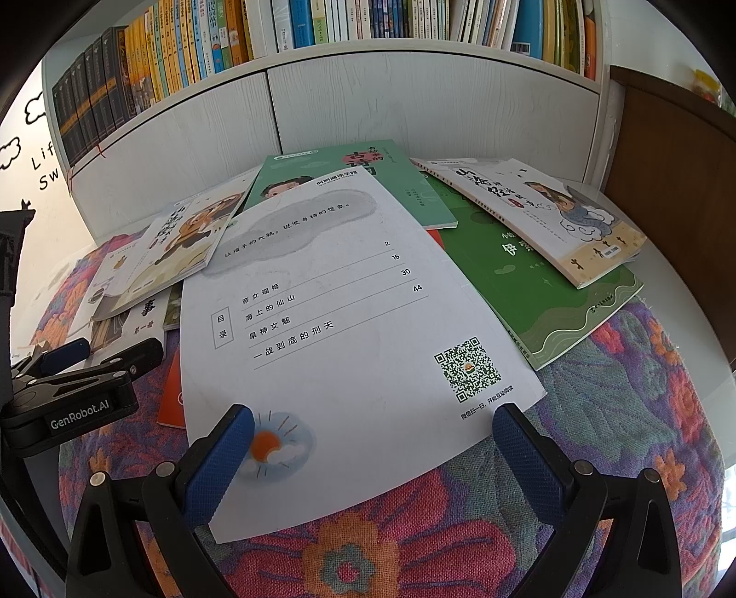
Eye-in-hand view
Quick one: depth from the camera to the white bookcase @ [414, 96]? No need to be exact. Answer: Approximately 27cm.
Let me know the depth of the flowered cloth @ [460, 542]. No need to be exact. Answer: Approximately 8cm.
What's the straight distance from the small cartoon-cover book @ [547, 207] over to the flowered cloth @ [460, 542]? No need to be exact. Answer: Approximately 27cm.
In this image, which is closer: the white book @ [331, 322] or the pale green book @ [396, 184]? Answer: The white book.
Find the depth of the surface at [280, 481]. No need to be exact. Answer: Approximately 10cm.
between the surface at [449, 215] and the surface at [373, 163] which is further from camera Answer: The surface at [373, 163].
